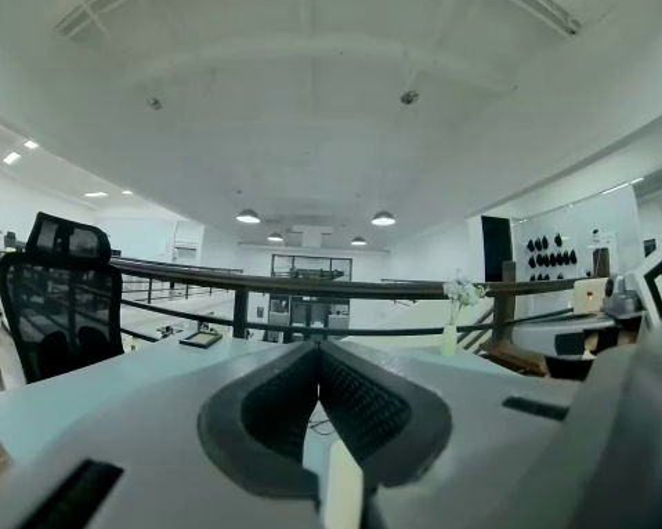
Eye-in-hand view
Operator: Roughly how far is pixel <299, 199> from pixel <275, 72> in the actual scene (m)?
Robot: distance from pixel <299, 199> to pixel <275, 72> is roughly 3.47 m
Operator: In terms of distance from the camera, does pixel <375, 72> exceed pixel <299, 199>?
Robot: No
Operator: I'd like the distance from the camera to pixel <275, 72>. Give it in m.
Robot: Pixel <275, 72> sits 1.90 m from the camera.
